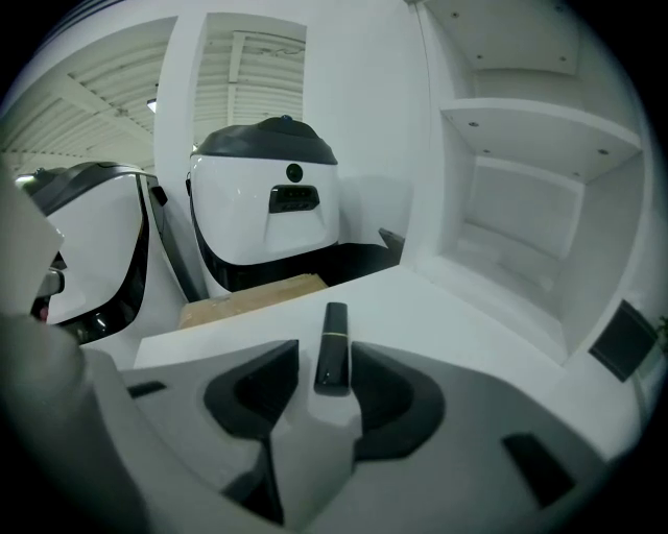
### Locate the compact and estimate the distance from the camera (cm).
not in this picture

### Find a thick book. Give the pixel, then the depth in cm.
no thick book in view

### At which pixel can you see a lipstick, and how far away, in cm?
(331, 349), 10.8 cm

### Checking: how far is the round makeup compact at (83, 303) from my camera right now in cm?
no round makeup compact in this image

